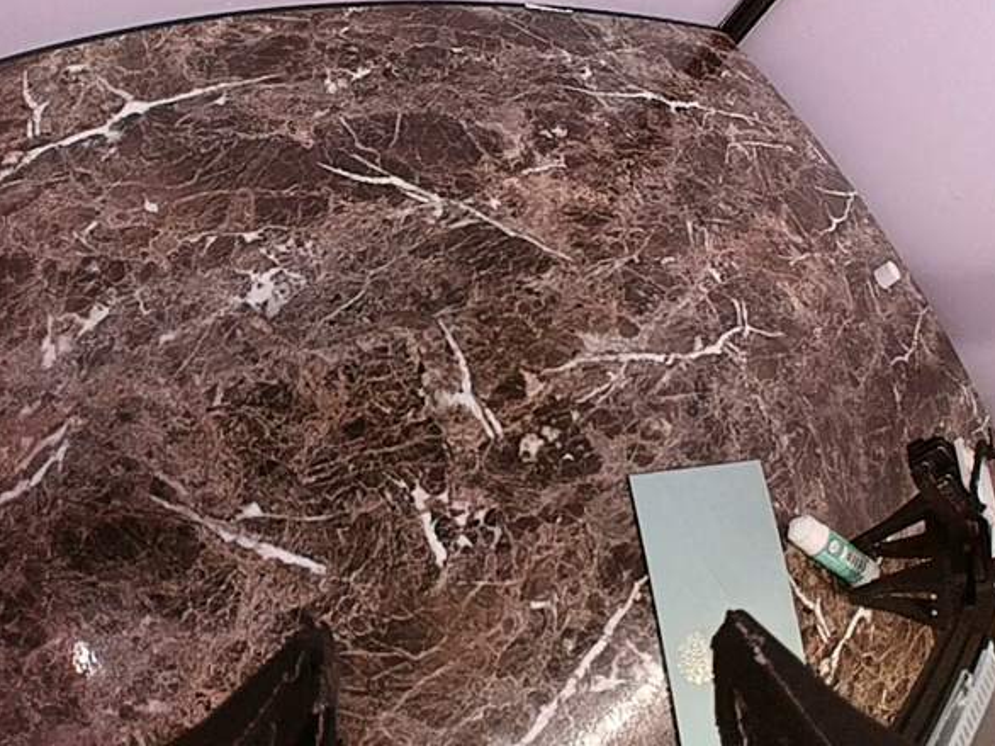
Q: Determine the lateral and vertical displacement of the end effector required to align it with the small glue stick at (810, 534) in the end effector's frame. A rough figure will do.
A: right 19 cm, down 16 cm
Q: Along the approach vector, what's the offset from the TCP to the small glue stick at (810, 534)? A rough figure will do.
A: around 19 cm
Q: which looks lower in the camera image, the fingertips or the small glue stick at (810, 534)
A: the fingertips
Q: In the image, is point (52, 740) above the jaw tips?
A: no
